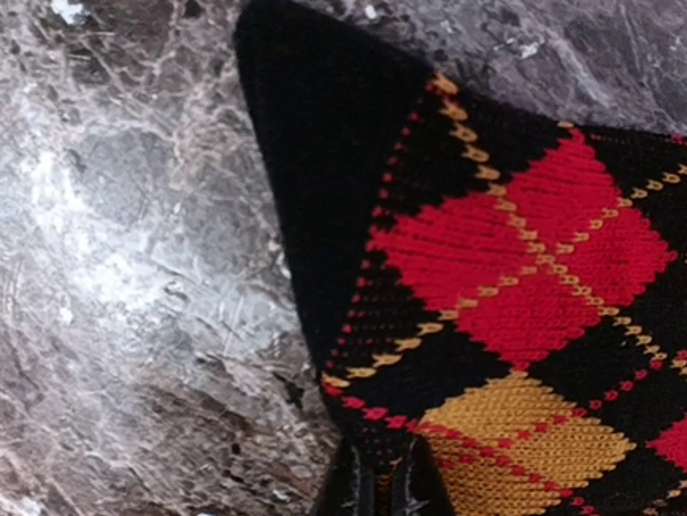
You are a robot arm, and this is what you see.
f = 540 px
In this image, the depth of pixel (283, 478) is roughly 3.8 inches.
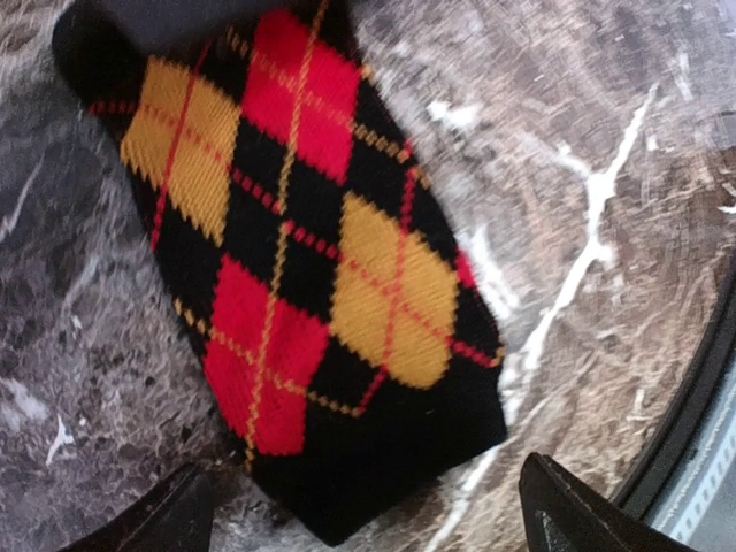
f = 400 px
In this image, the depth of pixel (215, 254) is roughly 3.5 inches.
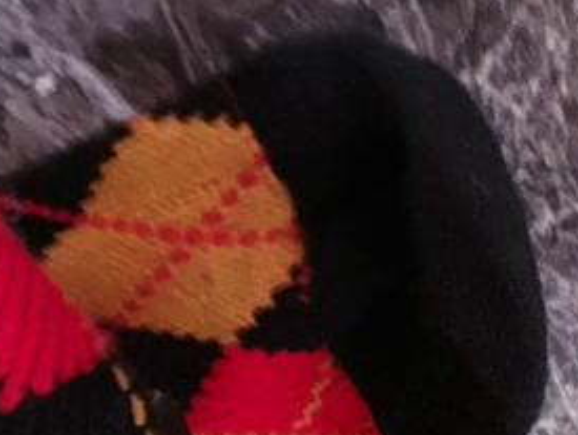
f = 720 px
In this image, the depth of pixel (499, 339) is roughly 4.0 inches.
